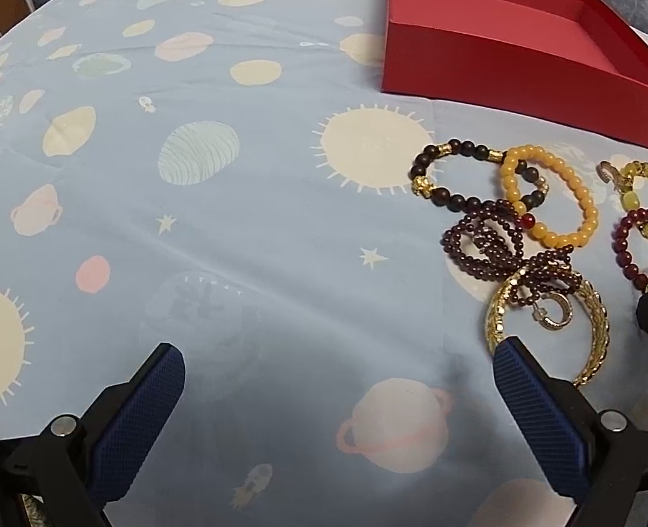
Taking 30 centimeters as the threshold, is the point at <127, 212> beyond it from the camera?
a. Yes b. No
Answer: b.
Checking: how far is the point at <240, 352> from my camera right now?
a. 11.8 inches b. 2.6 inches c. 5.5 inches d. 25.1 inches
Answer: c.
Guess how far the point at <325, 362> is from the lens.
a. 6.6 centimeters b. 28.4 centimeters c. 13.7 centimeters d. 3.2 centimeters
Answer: c.
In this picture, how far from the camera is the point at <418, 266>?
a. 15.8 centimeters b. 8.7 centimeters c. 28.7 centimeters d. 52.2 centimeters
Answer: a.
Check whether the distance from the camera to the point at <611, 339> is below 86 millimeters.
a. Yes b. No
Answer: b.
